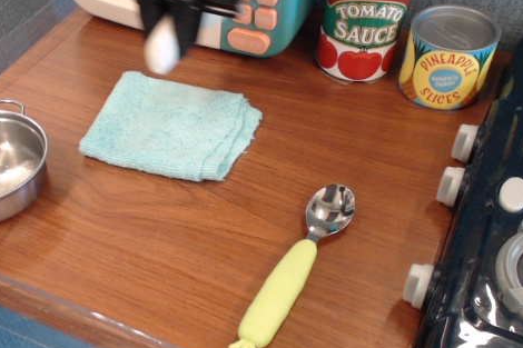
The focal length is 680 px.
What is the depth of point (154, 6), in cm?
46.6
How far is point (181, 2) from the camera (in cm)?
45.2
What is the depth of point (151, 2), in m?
0.462
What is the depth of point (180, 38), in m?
0.474
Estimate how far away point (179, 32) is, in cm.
47.1
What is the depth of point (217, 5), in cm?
45.4
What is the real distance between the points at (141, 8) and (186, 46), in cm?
4.0
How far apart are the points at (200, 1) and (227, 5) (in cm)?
1.9
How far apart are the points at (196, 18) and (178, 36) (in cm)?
2.0
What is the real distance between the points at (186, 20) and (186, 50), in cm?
2.5
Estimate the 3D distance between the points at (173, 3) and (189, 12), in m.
0.020
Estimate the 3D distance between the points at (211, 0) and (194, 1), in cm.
1.2
